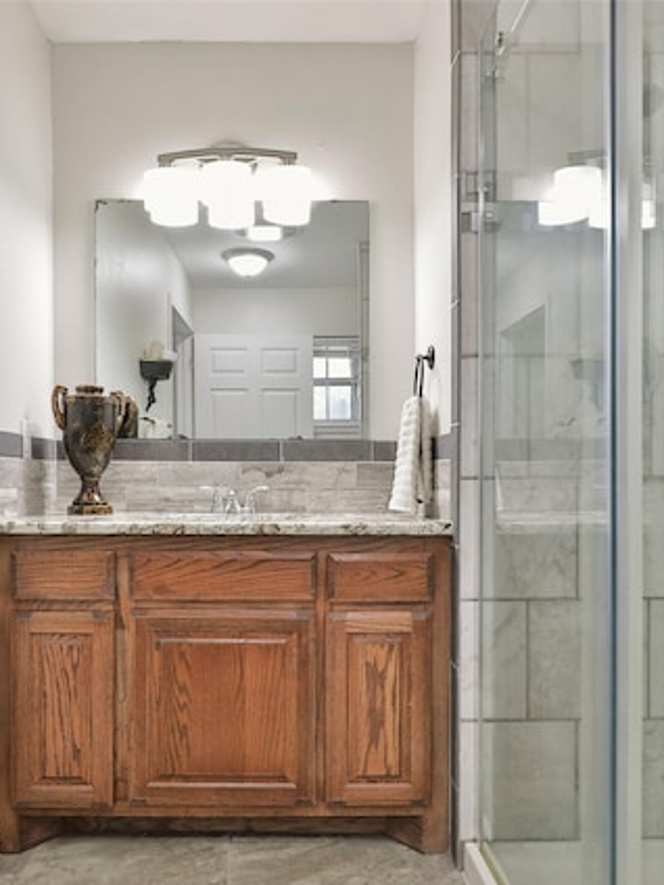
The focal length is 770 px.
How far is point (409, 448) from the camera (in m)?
2.21
